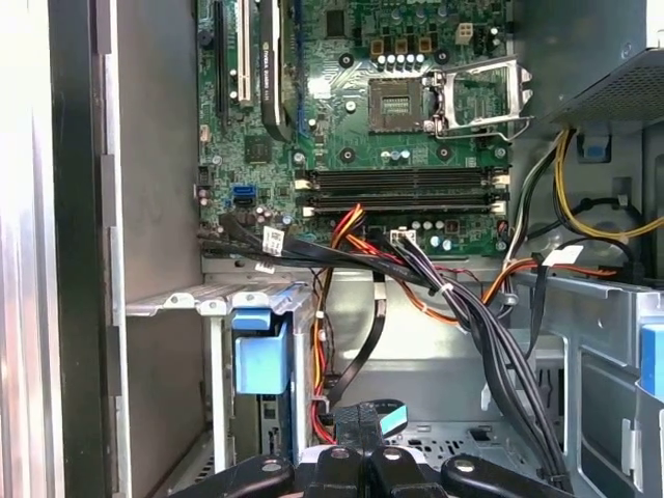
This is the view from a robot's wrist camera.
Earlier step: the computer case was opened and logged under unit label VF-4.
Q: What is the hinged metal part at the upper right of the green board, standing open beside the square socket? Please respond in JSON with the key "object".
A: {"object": "CPU socket retention frame"}
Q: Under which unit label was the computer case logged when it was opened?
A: VF-4
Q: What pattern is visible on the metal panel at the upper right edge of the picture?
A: A mesh of small perforations
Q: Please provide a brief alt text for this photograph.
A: Interior of an open desktop computer case
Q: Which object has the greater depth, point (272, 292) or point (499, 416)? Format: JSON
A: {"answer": "point (499, 416)"}
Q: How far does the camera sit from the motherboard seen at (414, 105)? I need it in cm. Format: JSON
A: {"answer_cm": 31.8}
